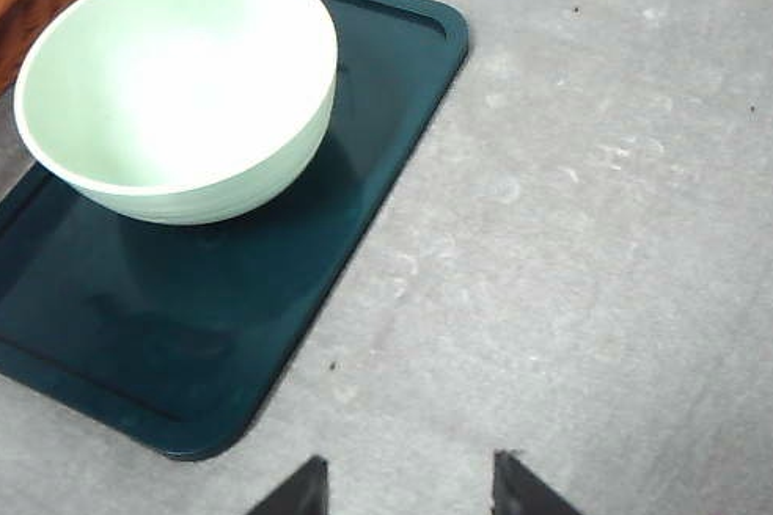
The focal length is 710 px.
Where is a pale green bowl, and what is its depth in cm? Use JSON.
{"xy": [172, 96], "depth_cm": 34.2}
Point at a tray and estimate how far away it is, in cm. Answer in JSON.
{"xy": [162, 332], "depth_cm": 30.2}
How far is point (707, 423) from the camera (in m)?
0.28
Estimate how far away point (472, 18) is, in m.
0.39
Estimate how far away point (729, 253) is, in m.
0.31
